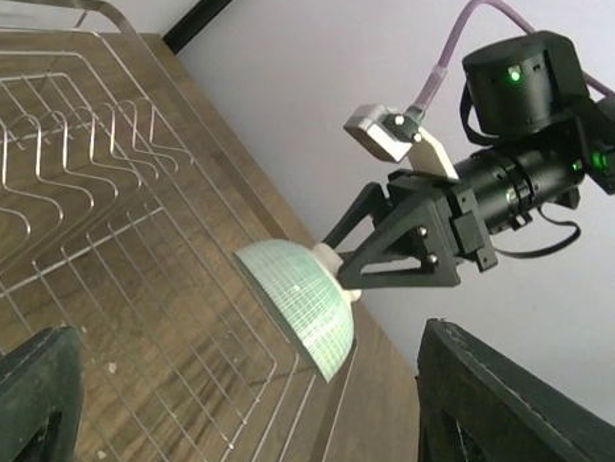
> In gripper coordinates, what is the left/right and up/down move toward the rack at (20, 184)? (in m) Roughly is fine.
Left by 0.19 m / down by 0.12 m
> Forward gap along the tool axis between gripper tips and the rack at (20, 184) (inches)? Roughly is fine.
Roughly 12 in
